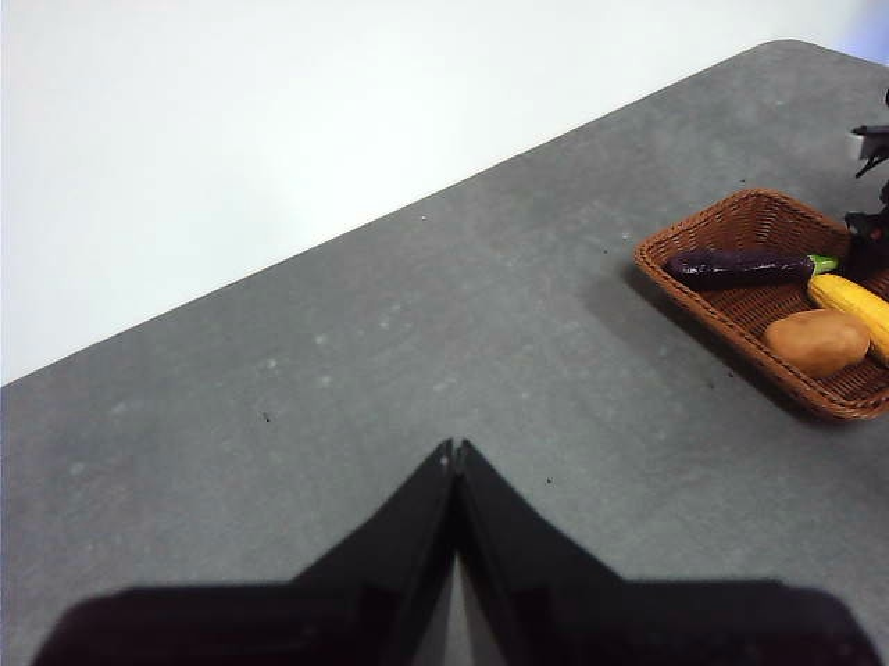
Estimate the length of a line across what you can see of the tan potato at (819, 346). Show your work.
Physical size ≈ 6.2 cm
Endpoints: (805, 311), (831, 375)
Size in pixels = √((831 − 805)² + (375 − 311)²) = 69 px
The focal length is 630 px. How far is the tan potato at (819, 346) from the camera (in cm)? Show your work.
Depth = focal length × physical size / size in pixels = 630 × 6.2 / 69 = 56.6 cm
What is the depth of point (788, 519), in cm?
51.9
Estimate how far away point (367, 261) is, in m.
0.876
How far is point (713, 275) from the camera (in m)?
0.674
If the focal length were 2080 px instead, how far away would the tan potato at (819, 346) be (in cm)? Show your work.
Depth = focal length × physical size / size in pixels = 2080 × 6.2 / 69 = 186.9 cm
